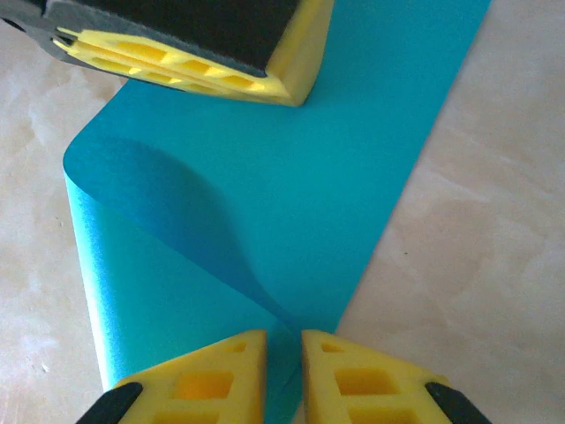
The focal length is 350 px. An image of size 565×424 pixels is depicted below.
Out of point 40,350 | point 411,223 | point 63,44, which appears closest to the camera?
point 63,44

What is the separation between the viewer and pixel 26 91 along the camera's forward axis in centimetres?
13.9

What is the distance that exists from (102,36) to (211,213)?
0.181ft

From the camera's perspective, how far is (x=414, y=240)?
0.314 ft

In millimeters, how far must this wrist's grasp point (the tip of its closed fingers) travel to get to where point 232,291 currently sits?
22

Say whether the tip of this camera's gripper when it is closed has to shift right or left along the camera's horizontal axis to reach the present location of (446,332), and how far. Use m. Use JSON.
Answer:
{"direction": "right", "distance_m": 0.042}

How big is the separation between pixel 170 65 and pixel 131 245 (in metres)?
0.059

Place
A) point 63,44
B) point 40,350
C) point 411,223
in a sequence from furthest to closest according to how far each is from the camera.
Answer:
point 40,350
point 411,223
point 63,44

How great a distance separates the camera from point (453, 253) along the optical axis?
3.66 inches

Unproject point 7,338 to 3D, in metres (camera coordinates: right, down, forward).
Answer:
(-0.097, 0.043, 0.121)

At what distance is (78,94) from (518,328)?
0.163 metres

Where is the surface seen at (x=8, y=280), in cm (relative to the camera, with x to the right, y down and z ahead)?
(-10.0, 2.4, 12.5)

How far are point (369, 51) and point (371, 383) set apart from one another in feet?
0.300

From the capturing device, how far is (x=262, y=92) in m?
0.090

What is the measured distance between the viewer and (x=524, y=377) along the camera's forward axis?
0.084 metres

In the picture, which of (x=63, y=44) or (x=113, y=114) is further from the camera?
(x=113, y=114)

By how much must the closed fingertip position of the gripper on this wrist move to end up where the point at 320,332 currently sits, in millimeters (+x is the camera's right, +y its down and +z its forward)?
(9, -6, -7)

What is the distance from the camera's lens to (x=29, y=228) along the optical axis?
127 millimetres

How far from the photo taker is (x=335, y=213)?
99mm

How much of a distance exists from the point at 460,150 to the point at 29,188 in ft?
0.491

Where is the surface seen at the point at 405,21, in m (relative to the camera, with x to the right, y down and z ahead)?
(0.037, -0.059, 0.104)

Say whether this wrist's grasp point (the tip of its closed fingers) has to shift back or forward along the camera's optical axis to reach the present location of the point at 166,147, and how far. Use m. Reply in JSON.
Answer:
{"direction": "forward", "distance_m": 0.021}

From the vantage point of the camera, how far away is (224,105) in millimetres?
112

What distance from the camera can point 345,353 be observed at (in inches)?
2.97

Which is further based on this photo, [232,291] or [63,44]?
[232,291]

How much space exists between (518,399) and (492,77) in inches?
3.37

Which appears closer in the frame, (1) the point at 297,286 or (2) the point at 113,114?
(1) the point at 297,286
